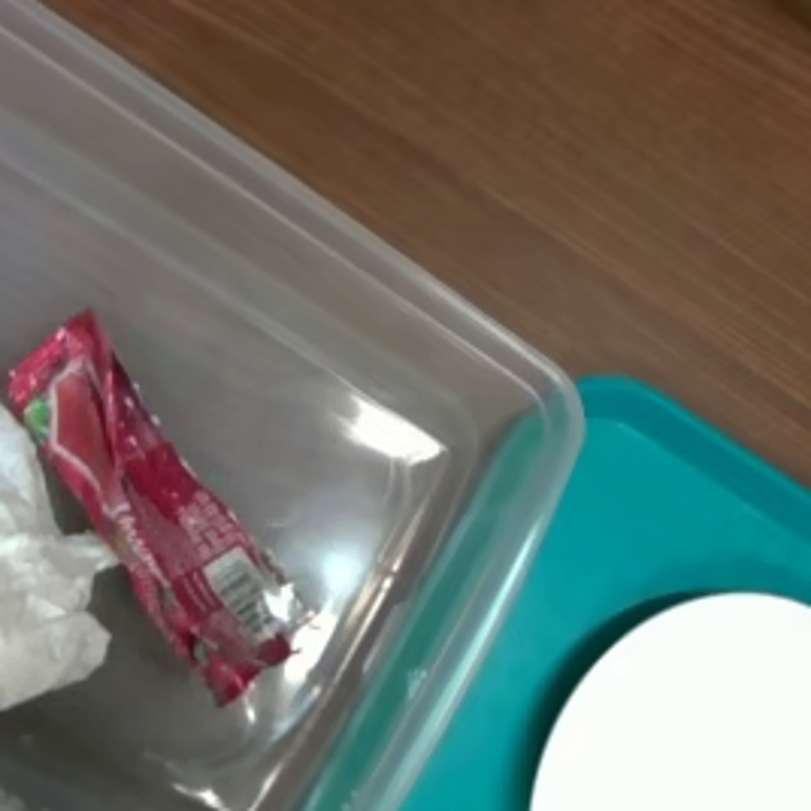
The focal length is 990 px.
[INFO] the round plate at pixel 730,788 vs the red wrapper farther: The round plate.
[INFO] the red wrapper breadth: 0.034 meters.
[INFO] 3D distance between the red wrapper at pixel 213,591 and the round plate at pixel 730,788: 0.229 meters.
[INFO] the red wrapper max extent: 0.127 meters.
